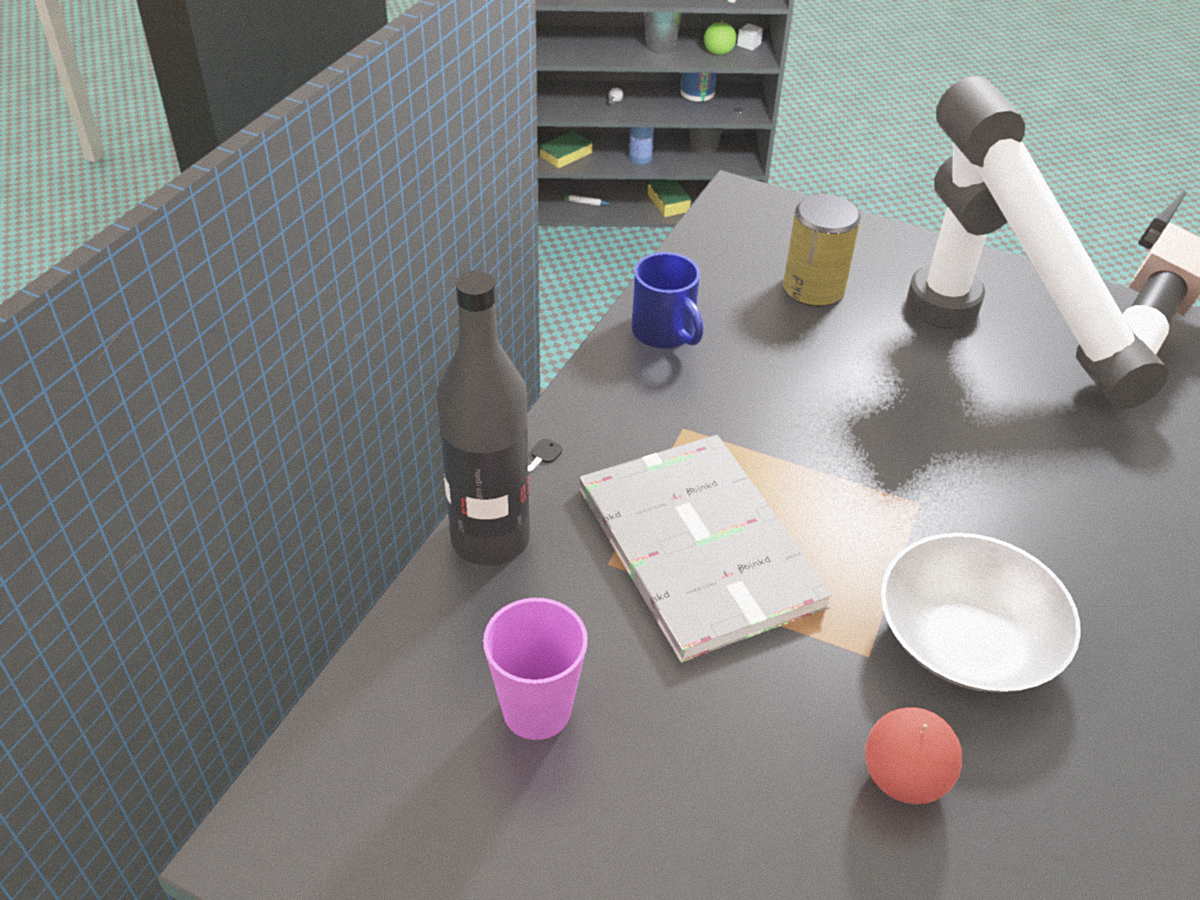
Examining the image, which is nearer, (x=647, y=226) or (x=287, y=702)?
(x=287, y=702)

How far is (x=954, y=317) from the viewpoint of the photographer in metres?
1.369

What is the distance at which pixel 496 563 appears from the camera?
1.121 m

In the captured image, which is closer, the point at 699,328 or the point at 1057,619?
the point at 1057,619

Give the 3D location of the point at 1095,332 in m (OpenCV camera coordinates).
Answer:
(0.514, -0.122, 1.247)

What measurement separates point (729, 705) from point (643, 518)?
20.6 cm

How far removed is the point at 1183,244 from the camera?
1335mm

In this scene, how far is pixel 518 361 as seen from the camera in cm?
194.5

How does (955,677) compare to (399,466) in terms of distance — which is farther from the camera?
(399,466)

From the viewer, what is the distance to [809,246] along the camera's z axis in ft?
4.426

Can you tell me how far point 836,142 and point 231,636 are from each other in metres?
2.217

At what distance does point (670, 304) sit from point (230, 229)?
1.506ft

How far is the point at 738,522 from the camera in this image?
114.2 cm

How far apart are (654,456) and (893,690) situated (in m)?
0.326

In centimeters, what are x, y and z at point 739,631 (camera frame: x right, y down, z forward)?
(12.3, 16.0, 106.2)

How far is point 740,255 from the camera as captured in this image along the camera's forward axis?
147.3cm

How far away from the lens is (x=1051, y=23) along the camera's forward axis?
360.6 cm
